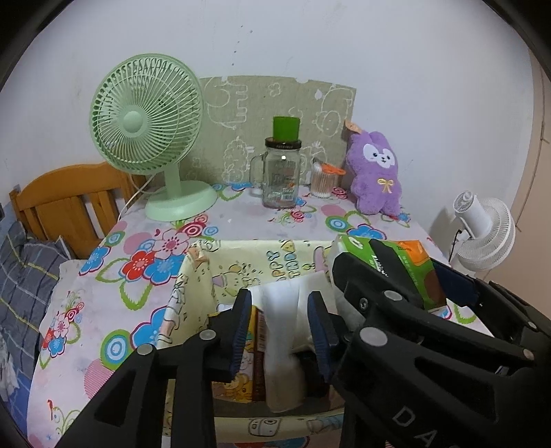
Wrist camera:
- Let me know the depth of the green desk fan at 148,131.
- The camera is 24.3 cm from the green desk fan at 148,131.
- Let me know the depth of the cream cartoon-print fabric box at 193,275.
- The camera is 16.8 cm from the cream cartoon-print fabric box at 193,275.
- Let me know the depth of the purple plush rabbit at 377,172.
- The camera is 41.9 cm from the purple plush rabbit at 377,172.
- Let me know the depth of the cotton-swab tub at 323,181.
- The camera is 47.1 cm from the cotton-swab tub at 323,181.
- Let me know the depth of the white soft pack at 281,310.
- The camera is 16.9 cm from the white soft pack at 281,310.
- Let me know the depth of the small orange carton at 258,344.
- The camera is 13.6 cm from the small orange carton at 258,344.
